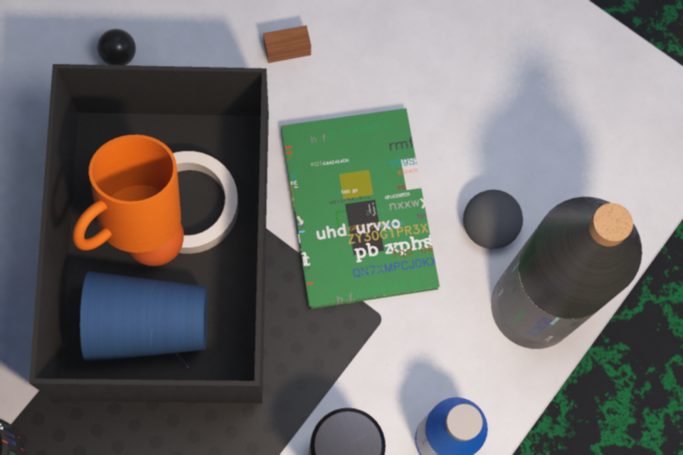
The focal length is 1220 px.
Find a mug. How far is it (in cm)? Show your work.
Position in the image: (131, 180)
Edge pixels: (125, 250), (130, 135)
Apparent size = √((130 - 125)² + (250 - 135)²) = 115 px
Physical size ≈ 10.5 cm
Distance = focal length · physical size / apparent size = 1220 · 10.5 / 115 = 111.4 cm
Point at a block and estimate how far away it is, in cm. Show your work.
Position in the image: (287, 44)
Edge pixels: (264, 48), (309, 40)
Apparent size = √((309 - 264)² + (48 - 40)²) = 46 px
Physical size ≈ 4.7 cm
Distance = focal length · physical size / apparent size = 1220 · 4.7 / 46 = 124.7 cm
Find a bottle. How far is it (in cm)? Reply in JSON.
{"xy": [452, 429], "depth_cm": 103.2}
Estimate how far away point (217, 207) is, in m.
1.234
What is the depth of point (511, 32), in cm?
130.2
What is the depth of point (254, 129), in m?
1.257
